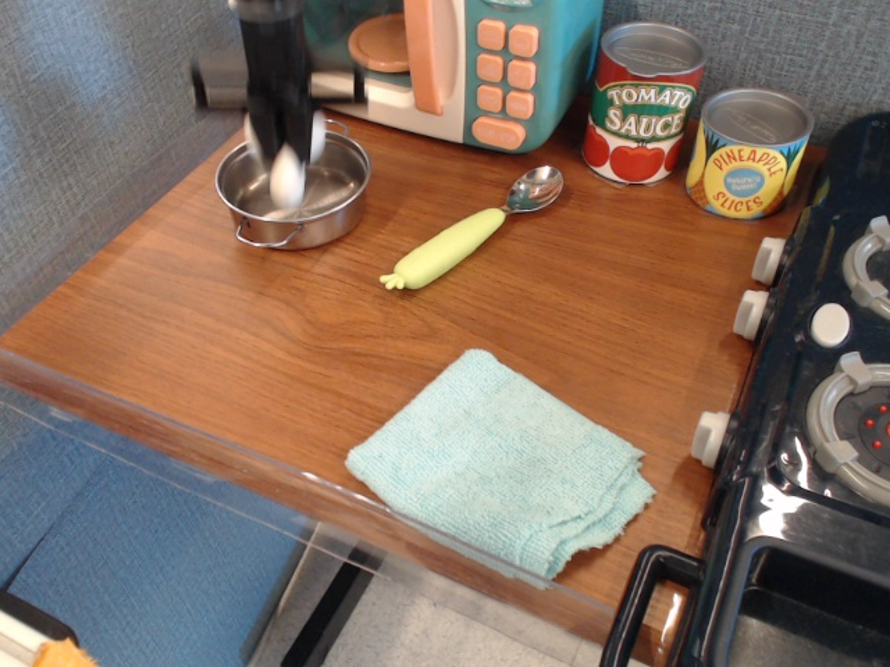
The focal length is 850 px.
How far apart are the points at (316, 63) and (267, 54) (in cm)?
2.8
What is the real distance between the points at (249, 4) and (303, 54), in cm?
5.5
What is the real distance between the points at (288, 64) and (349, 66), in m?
0.03
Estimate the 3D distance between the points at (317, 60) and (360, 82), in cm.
2.7
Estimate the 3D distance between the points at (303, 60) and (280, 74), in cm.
1.8
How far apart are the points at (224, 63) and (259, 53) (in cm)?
2.6
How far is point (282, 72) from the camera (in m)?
0.47
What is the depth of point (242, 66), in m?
0.47
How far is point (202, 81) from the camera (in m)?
0.48
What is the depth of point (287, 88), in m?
0.49
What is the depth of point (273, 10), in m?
0.43
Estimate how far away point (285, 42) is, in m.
0.45
